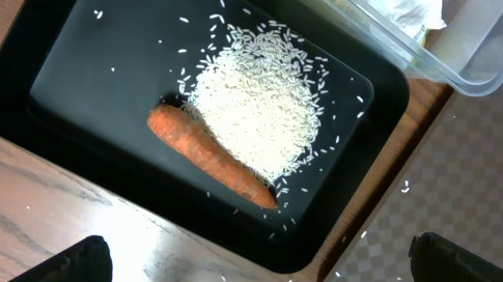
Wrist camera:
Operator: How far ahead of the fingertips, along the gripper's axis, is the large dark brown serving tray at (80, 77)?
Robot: 18.7 centimeters
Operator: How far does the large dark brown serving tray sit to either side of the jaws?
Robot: Left: 14.1 centimeters
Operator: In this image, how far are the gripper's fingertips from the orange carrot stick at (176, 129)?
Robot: 17.2 centimeters
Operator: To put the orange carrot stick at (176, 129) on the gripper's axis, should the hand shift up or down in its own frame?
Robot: Down
